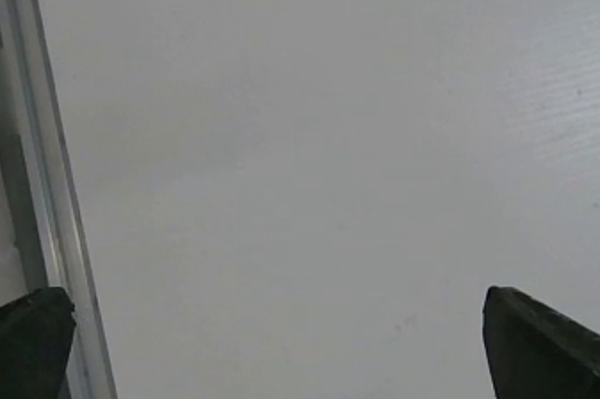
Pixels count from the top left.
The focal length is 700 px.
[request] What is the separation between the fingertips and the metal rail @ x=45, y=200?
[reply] The metal rail @ x=45, y=200 is 0.410 metres away.
